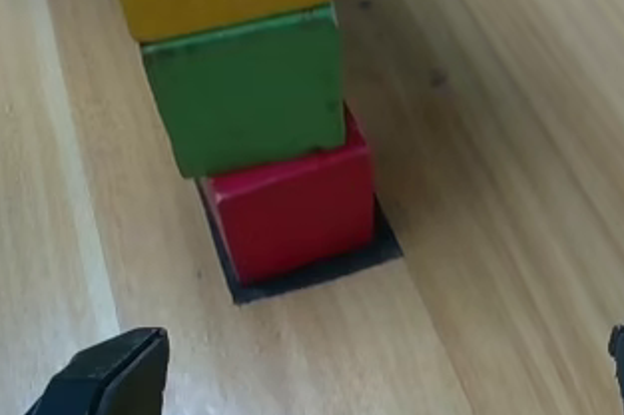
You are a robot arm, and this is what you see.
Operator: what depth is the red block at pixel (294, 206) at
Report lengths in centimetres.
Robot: 19.2 centimetres
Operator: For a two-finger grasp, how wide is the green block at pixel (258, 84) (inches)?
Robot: 1.6 inches
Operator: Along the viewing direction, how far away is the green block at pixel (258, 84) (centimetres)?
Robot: 16.3 centimetres
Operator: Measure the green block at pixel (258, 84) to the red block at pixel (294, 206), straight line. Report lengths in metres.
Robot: 0.036 metres
